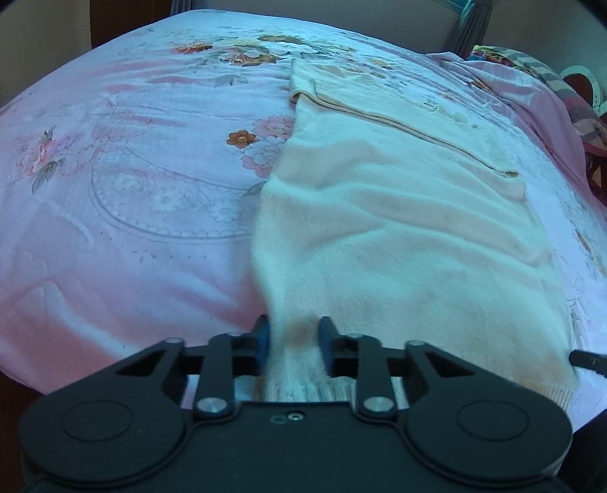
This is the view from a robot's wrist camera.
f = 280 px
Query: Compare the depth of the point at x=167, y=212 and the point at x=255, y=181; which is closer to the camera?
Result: The point at x=167, y=212
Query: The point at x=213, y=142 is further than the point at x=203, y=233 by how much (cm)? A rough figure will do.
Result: ~7 cm
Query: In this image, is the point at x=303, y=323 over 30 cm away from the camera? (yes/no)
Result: No
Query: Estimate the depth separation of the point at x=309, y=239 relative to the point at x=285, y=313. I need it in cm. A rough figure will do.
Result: ~4 cm
